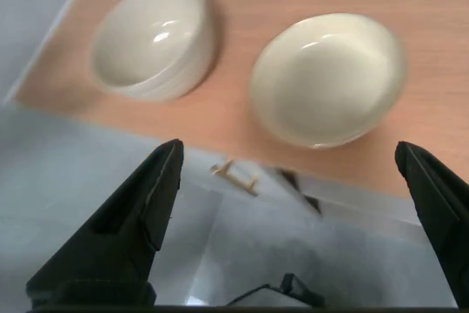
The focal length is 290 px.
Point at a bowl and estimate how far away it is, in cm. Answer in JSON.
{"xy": [330, 68], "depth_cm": 29.4}
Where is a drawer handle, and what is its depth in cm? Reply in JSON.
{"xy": [249, 185], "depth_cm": 48.0}
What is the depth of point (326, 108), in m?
0.28
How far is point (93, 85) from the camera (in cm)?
39.8
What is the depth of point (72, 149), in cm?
58.0
